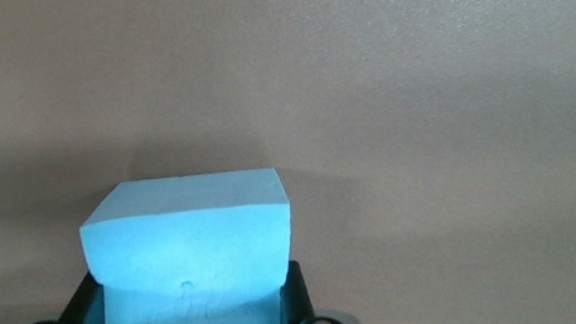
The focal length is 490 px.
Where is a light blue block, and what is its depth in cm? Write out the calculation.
Pixel: (187, 252)
Endpoints: (105, 288), (279, 288)
Apparent span = 279 - 105 = 174 px
True span ≈ 4.9 cm
Depth = focal length * true span / apparent span = 490 * 4.9 / 174 = 13.8 cm
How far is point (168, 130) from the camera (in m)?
0.195
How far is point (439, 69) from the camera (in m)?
0.189
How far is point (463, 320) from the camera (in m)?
0.193
